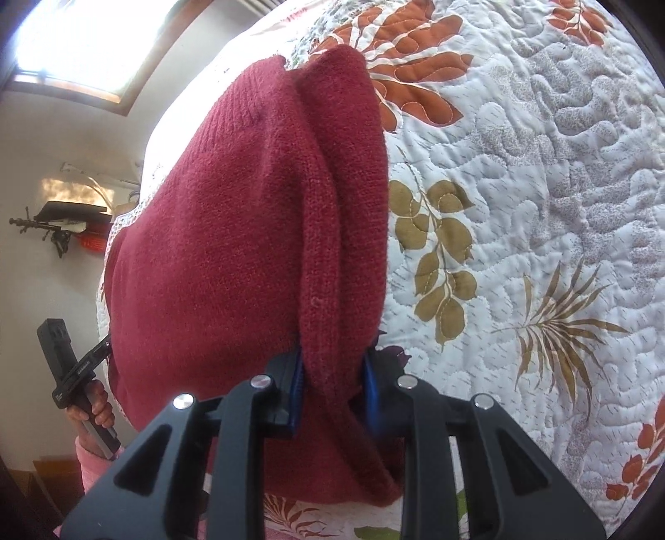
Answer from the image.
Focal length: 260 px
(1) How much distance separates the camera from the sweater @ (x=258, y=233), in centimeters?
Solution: about 10.5 centimeters
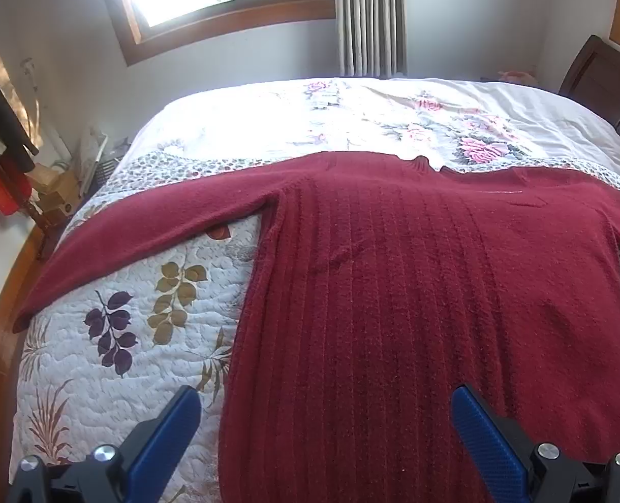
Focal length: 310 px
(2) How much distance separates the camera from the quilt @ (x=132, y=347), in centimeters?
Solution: about 26.3 centimeters
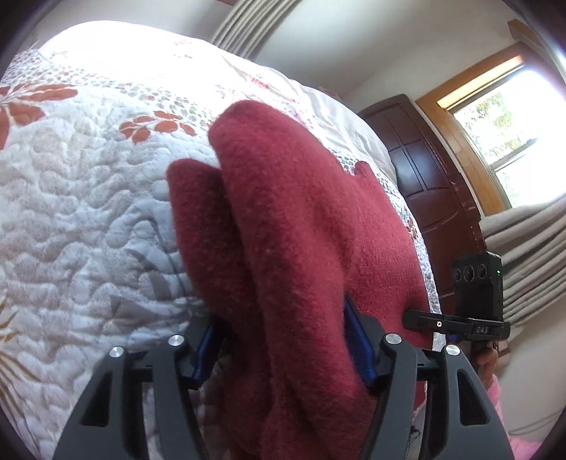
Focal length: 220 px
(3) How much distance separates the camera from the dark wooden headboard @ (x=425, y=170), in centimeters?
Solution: about 98.0 centimeters
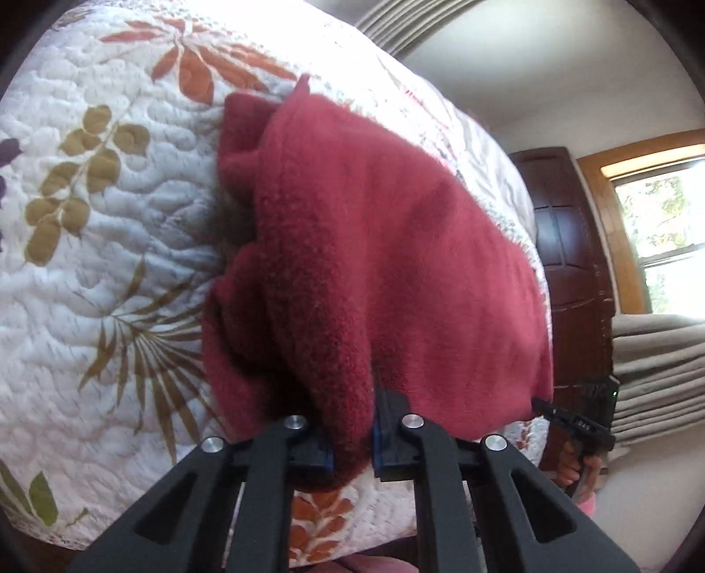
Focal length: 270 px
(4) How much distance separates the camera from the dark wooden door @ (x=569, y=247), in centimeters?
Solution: about 96.8 centimeters
